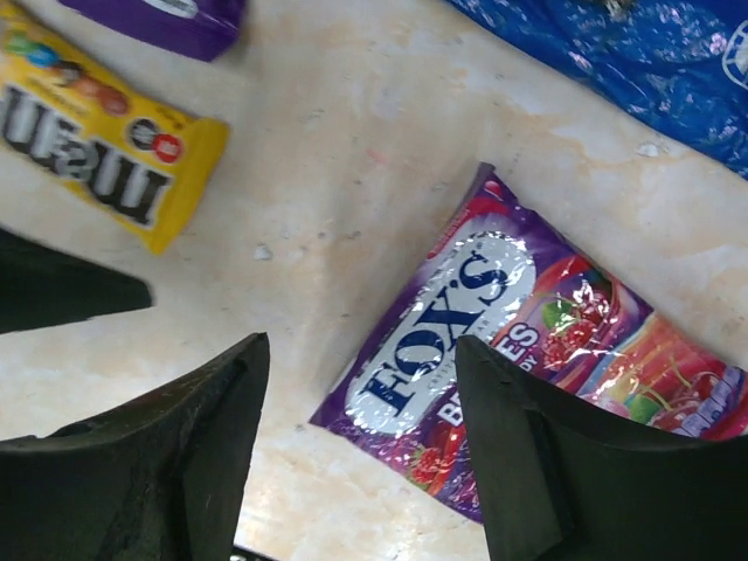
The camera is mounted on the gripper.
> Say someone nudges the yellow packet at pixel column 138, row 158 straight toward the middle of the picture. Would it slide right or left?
Right
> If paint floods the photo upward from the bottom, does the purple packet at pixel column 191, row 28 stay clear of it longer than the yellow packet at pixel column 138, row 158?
Yes
